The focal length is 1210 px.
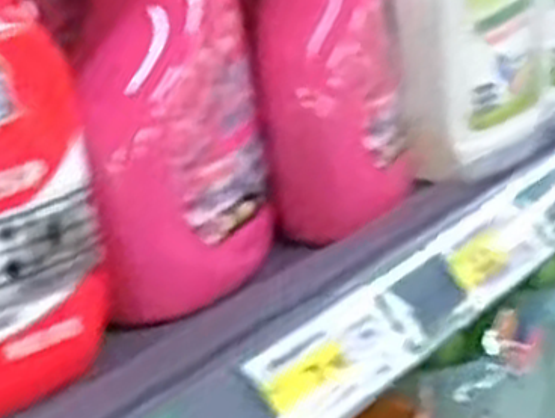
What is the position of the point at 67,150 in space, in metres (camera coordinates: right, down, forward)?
(-0.069, -0.020, 0.410)

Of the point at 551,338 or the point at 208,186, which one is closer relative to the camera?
the point at 208,186

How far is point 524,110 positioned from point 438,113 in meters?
0.07

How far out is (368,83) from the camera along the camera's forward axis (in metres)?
0.52

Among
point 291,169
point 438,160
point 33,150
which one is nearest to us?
point 33,150

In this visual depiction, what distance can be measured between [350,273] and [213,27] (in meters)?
0.11

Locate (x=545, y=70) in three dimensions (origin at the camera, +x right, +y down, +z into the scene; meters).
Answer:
(0.145, -0.075, 0.642)

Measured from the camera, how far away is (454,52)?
0.58m

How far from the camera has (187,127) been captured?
18.27 inches

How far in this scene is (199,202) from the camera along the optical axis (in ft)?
1.53

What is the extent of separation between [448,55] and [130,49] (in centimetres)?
17.9

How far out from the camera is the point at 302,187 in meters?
0.53

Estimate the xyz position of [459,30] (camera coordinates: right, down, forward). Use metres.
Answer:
(0.088, -0.086, 0.579)

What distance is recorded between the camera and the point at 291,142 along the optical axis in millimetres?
526

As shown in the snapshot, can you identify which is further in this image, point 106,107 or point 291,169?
point 291,169

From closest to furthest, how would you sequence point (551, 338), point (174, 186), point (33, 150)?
point (33, 150), point (174, 186), point (551, 338)

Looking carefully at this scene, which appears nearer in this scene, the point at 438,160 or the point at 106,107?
the point at 106,107

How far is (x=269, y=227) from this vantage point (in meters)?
0.50

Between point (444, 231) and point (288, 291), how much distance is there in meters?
0.10

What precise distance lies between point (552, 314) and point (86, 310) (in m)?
0.35

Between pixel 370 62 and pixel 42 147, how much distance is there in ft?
0.57

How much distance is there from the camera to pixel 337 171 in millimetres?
524

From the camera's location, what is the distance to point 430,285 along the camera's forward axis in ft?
1.70
